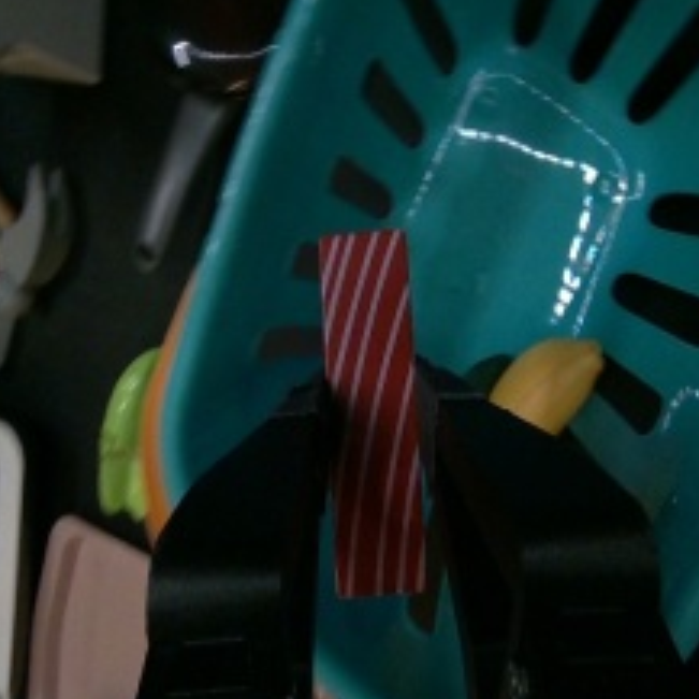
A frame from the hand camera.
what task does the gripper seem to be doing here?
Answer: Moving an item into or out of a basket
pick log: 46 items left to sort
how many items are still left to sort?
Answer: 46 items
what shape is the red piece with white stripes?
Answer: It's a long, narrow rectangle.
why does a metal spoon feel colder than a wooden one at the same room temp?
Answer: Metal conducts heat away from your hand faster than wood does.
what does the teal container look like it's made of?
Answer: It looks like molded plastic.
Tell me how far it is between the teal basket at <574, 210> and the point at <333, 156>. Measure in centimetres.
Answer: 12.6 cm.
